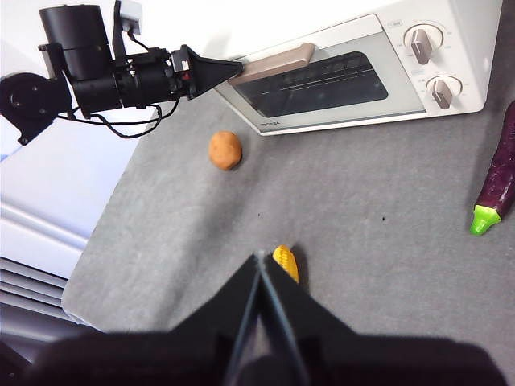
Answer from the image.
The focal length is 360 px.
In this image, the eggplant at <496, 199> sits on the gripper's right.
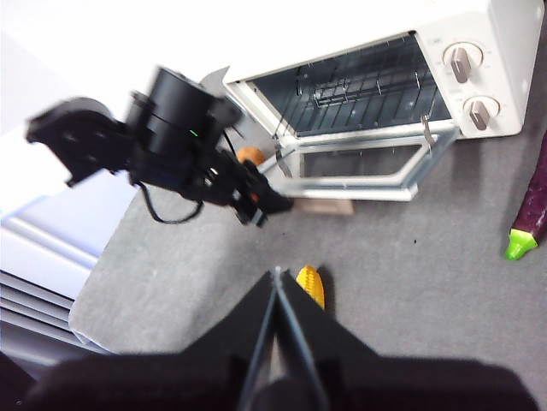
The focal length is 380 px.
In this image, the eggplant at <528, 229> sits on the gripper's right.
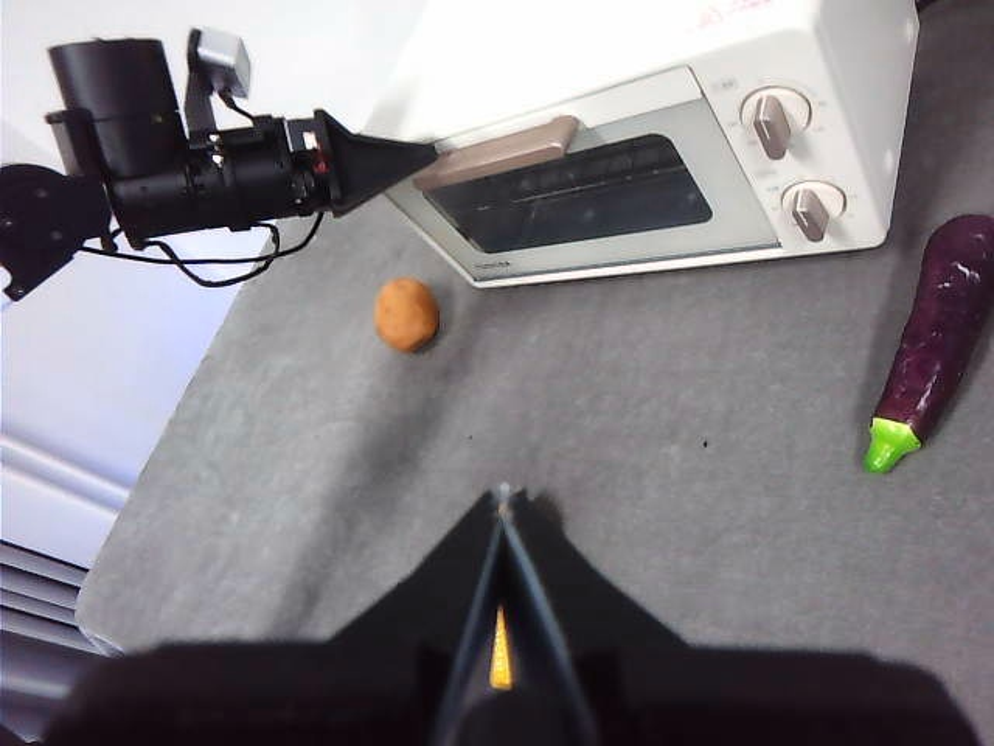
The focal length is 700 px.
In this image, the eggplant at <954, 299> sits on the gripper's right.
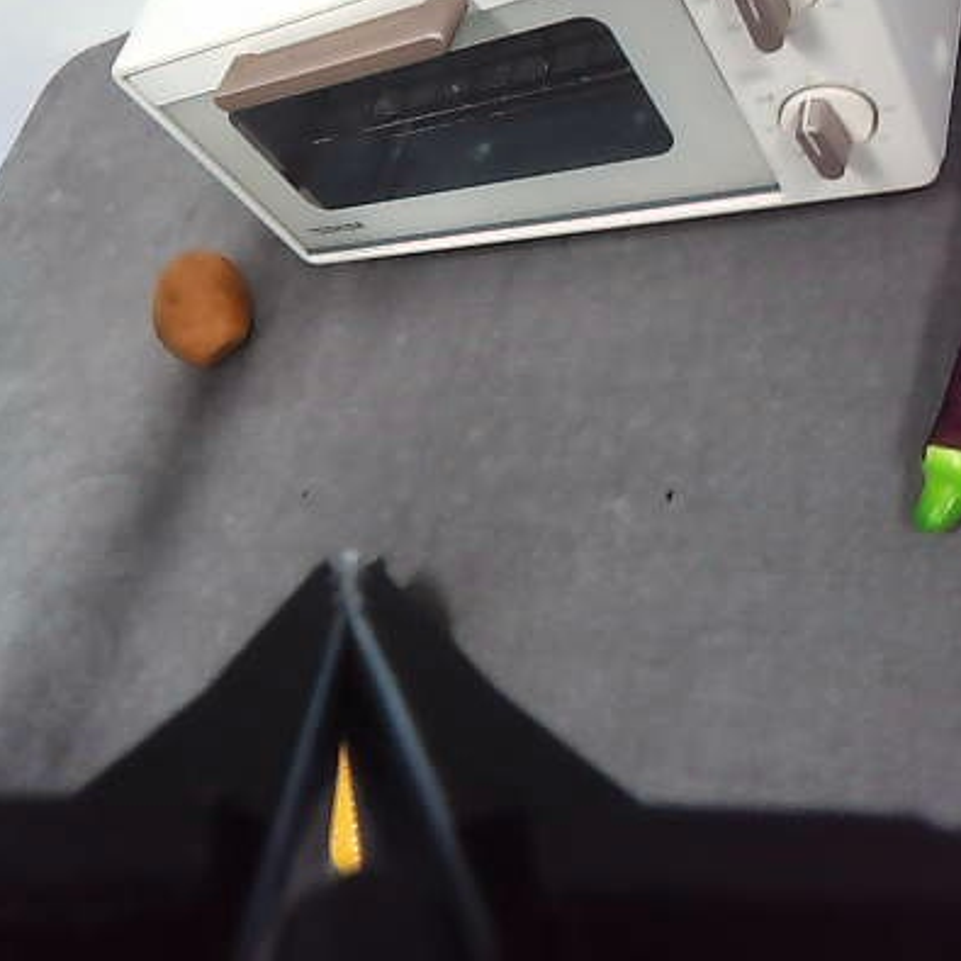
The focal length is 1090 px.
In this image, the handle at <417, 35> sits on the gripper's right.
